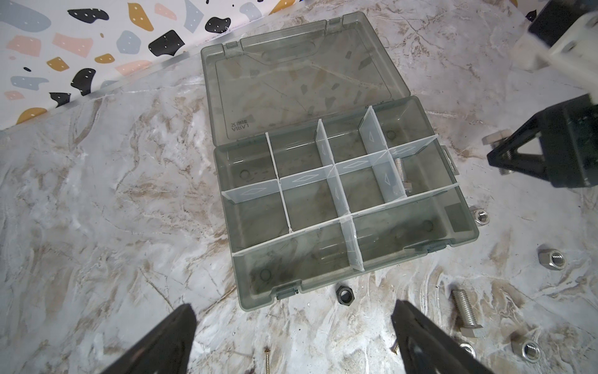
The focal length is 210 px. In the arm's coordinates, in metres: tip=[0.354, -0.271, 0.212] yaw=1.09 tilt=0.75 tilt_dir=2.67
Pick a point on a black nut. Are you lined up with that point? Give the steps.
Black nut: pixel (346, 295)
Going straight down, the gripper lands at: (294, 284)
Gap right in the picture ≈ 0.069 m
Gap up in the picture ≈ -0.016 m
Picture right, in the arm's axes = (cos(yaw), sin(yaw)) = (cos(1.09), sin(1.09)) = (0.462, 0.887)
Picture up, in the arm's axes = (-sin(yaw), cos(yaw)) = (-0.887, 0.462)
Move = gap right * picture right + gap up * picture up = 0.069 * (0.462, 0.887) + (-0.016) * (-0.887, 0.462) = (0.046, 0.054) m
New position = tip + move = (0.354, -0.271) + (0.046, 0.054) = (0.400, -0.217) m
Distance to move = sqrt(0.046^2 + 0.054^2) = 0.071 m
Lined up (within 0.02 m)? 0.071 >= 0.02, so no
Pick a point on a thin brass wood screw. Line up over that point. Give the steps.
Thin brass wood screw: pixel (267, 353)
Going straight down, the gripper lands at: (294, 284)
Gap right in the picture ≈ -0.036 m
Gap up in the picture ≈ -0.081 m
Picture right, in the arm's axes = (cos(yaw), sin(yaw)) = (cos(1.09), sin(1.09)) = (0.462, 0.887)
Picture up, in the arm's axes = (-sin(yaw), cos(yaw)) = (-0.887, 0.462)
Move = gap right * picture right + gap up * picture up = -0.036 * (0.462, 0.887) + (-0.081) * (-0.887, 0.462) = (0.055, -0.069) m
New position = tip + move = (0.354, -0.271) + (0.055, -0.069) = (0.409, -0.340) m
Distance to move = sqrt(0.055^2 + (-0.069)^2) = 0.088 m
Already lined up (within 0.02 m)? 0.088 >= 0.02, so no
